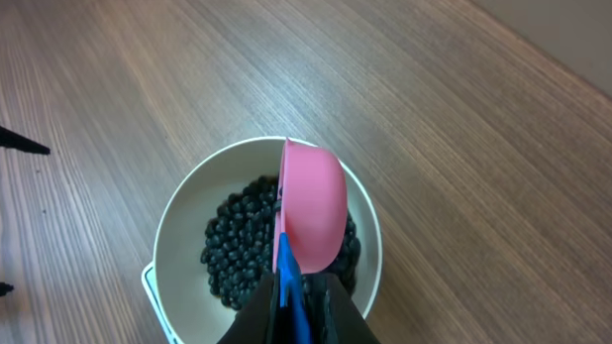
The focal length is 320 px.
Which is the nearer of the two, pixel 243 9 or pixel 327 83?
pixel 327 83

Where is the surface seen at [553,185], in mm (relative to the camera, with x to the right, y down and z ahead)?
(223, 12, 290)

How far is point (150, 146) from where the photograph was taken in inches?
15.70

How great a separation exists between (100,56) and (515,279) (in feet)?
1.919

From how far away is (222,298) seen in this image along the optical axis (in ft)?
0.881

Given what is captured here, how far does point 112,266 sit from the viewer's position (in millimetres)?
359

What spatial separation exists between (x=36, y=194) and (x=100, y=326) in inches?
8.09

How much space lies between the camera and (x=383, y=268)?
0.299m

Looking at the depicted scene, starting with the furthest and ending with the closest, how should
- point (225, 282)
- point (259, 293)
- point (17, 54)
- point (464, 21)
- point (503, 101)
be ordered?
point (17, 54), point (464, 21), point (503, 101), point (225, 282), point (259, 293)

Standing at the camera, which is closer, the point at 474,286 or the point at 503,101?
the point at 474,286

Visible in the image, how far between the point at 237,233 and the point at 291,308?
0.680ft

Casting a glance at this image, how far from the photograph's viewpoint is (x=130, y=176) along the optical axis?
391 millimetres

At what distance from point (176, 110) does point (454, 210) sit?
341 millimetres

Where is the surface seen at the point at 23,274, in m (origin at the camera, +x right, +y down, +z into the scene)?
(-0.343, 0.124, 0.382)

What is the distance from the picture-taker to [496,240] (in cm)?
28.6

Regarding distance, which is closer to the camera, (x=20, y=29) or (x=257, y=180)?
(x=257, y=180)

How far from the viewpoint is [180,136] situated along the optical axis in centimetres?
39.4

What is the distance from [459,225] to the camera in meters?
0.296

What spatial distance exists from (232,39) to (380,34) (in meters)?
0.192

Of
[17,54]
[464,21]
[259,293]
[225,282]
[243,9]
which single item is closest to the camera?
[259,293]

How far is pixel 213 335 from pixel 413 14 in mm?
390

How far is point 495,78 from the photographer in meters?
0.332

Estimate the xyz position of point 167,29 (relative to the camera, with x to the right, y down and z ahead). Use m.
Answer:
(-0.199, -0.205, 0.457)
